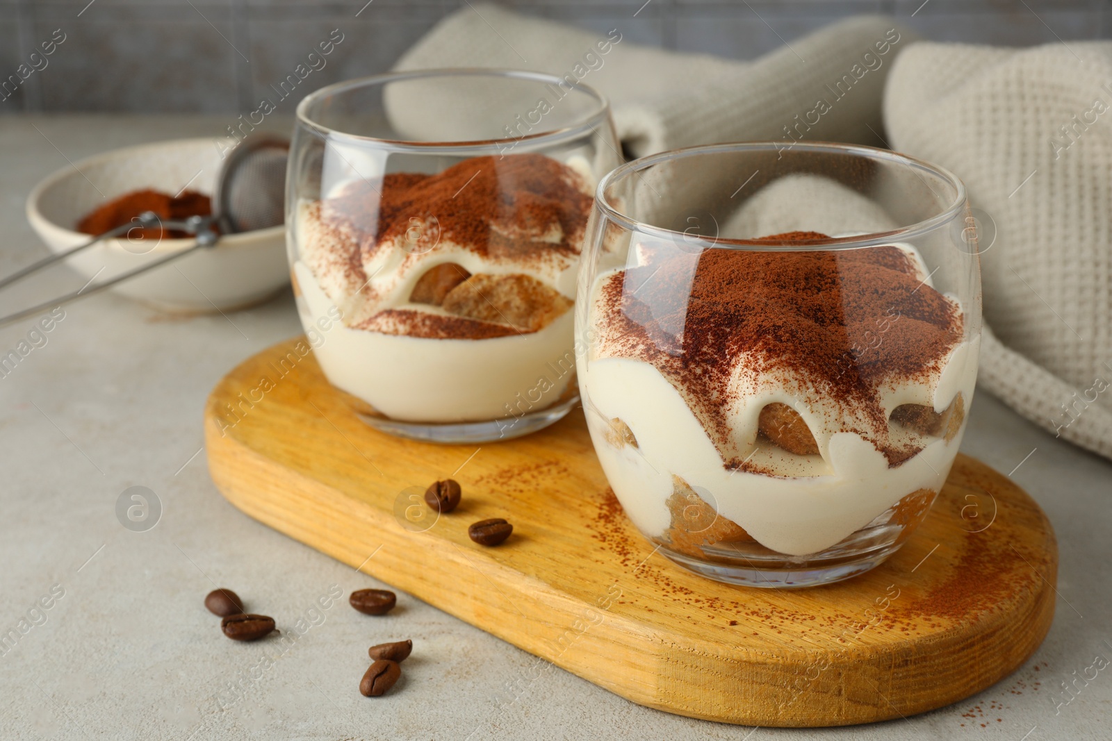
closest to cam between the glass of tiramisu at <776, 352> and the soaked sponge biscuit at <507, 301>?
glass of tiramisu
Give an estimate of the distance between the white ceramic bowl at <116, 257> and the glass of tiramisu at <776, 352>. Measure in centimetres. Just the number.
29.0
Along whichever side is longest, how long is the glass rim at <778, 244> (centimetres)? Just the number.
8.1
